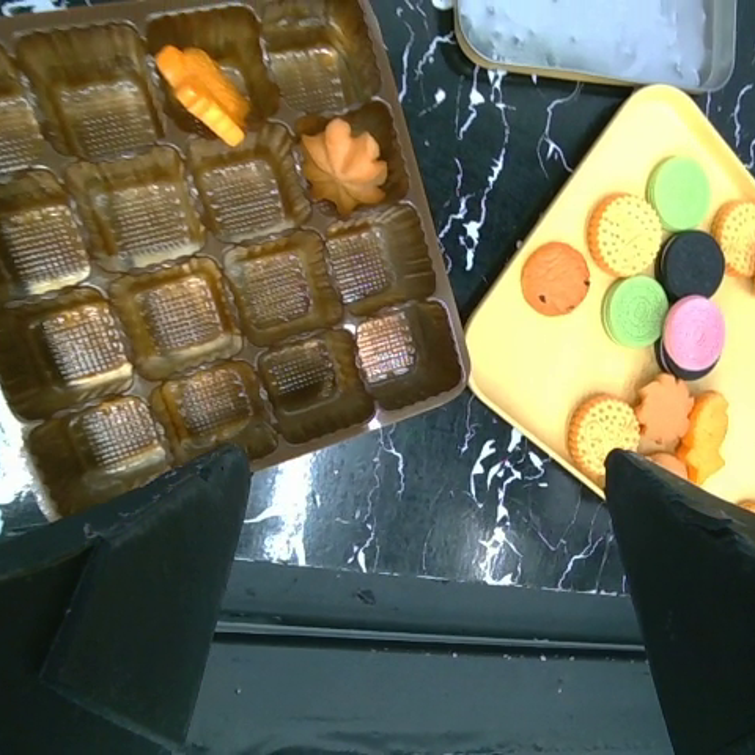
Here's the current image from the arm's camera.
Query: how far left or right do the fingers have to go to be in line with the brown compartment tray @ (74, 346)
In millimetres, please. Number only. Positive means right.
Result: -156
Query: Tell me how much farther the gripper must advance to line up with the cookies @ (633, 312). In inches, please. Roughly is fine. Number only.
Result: 7
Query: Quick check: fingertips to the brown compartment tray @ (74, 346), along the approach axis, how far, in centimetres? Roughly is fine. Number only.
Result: 10
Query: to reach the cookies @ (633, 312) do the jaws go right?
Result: yes
